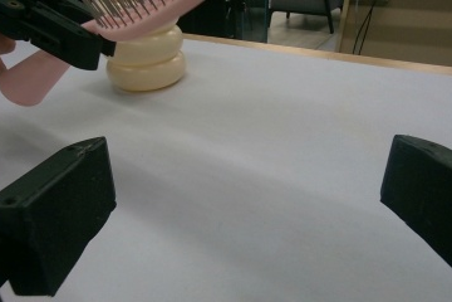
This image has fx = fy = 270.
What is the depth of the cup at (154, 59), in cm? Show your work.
True size ≈ 9.7 cm
Endpoints: (108, 77), (181, 49)
Size in pixels = sqrt((181 - 108)^2 + (77 - 49)^2) = 78 px
Distance = focal length * true size / size in pixels = 270 * 9.7 / 78 = 33.6 cm
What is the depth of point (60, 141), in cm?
26.2
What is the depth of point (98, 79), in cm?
38.5
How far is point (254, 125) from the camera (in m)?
0.268
